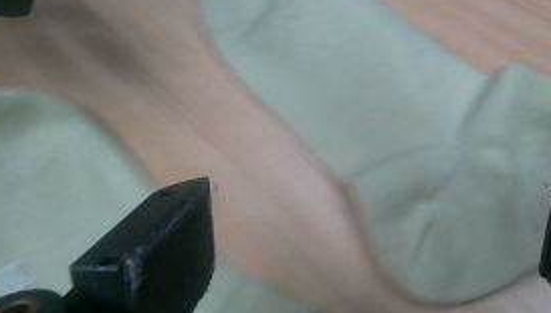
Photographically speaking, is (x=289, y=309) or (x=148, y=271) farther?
(x=289, y=309)

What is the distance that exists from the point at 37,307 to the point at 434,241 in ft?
0.403

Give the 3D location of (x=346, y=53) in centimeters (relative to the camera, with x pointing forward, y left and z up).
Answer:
(19.4, -3.2, 4.5)

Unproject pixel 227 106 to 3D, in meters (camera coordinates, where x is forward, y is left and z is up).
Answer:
(0.190, 0.019, 0.021)

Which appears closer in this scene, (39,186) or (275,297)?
(275,297)

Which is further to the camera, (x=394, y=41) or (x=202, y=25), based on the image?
(x=202, y=25)

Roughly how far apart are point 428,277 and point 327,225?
40 millimetres

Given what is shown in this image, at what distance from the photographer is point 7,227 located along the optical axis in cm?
17.6

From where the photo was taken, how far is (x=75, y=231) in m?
0.172

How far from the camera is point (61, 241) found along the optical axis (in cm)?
17.1

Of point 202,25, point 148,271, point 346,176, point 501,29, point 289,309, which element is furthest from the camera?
point 202,25

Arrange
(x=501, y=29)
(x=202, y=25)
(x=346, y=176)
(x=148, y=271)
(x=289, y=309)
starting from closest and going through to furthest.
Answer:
(x=148, y=271)
(x=289, y=309)
(x=346, y=176)
(x=501, y=29)
(x=202, y=25)

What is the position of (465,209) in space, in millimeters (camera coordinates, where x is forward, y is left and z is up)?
(152, -69, -19)

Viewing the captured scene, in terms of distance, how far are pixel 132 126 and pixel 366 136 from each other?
0.097m

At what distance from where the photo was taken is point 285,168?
0.172 metres

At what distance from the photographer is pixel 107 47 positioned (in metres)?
0.217

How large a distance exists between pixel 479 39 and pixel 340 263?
118mm

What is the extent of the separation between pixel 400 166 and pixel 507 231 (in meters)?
0.045

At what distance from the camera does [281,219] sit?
162mm

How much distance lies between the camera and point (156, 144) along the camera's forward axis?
0.187m

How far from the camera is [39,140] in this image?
196 mm

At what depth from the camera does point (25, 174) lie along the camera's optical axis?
18.7 cm

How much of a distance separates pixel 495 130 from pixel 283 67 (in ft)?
0.304
